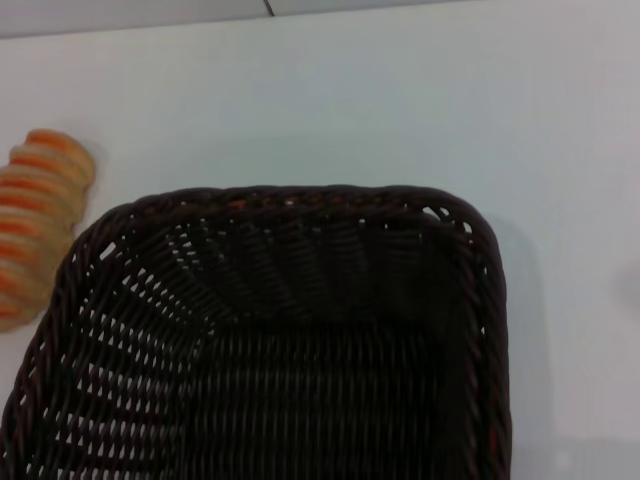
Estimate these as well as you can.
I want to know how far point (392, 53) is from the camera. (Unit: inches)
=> 15.9in
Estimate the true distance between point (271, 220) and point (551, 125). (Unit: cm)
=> 18.5cm
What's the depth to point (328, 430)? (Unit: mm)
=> 303mm
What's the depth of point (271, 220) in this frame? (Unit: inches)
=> 10.3in
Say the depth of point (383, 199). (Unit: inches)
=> 9.6in
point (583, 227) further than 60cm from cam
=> no
